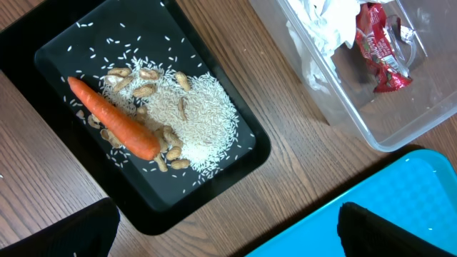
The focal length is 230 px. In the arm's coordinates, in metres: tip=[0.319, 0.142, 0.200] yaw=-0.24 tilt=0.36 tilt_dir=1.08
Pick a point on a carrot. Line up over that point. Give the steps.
Carrot: at (137, 138)
Going straight down, the gripper lands at: (214, 138)
Error right in the picture ≈ -0.087 m
Error up in the picture ≈ 0.003 m
Picture right, in the arm's axes = (cos(yaw), sin(yaw)) = (cos(-0.24), sin(-0.24)) = (0.971, -0.238)
Picture up, in the arm's axes = (-sin(yaw), cos(yaw)) = (0.238, 0.971)
Move = error right × picture right + error up × picture up = -0.087 × (0.971, -0.238) + 0.003 × (0.238, 0.971) = (-0.084, 0.024) m
Target = tip + move = (0.319, 0.142) + (-0.084, 0.024) = (0.235, 0.166) m
Length of the move = √((-0.084)² + 0.024²) = 0.087 m
Lined up already (within 0.02 m)? 0.087 ≥ 0.02, so no
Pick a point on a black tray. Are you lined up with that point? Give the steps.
Black tray: at (154, 213)
Going straight down, the gripper lands at: (214, 138)
Error right in the picture ≈ -0.078 m
Error up in the picture ≈ -0.101 m
Picture right, in the arm's axes = (cos(yaw), sin(yaw)) = (cos(-0.24), sin(-0.24)) = (0.971, -0.238)
Picture up, in the arm's axes = (-sin(yaw), cos(yaw)) = (0.238, 0.971)
Move = error right × picture right + error up × picture up = -0.078 × (0.971, -0.238) + (-0.101) × (0.238, 0.971) = (-0.100, -0.080) m
Target = tip + move = (0.319, 0.142) + (-0.100, -0.080) = (0.219, 0.062) m
Length of the move = √((-0.100)² + (-0.080)²) = 0.128 m
Lined up (within 0.02 m)? 0.128 ≥ 0.02, so no
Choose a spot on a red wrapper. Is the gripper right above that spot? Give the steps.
Red wrapper: at (389, 71)
Going straight down, the gripper lands at: (214, 138)
Error right in the picture ≈ 0.183 m
Error up in the picture ≈ 0.081 m
Picture right, in the arm's axes = (cos(yaw), sin(yaw)) = (cos(-0.24), sin(-0.24)) = (0.971, -0.238)
Picture up, in the arm's axes = (-sin(yaw), cos(yaw)) = (0.238, 0.971)
Move = error right × picture right + error up × picture up = 0.183 × (0.971, -0.238) + 0.081 × (0.238, 0.971) = (0.197, 0.035) m
Target = tip + move = (0.319, 0.142) + (0.197, 0.035) = (0.516, 0.177) m
Length of the move = √(0.197² + 0.035²) = 0.200 m
Lined up (within 0.02 m)? 0.200 ≥ 0.02, so no
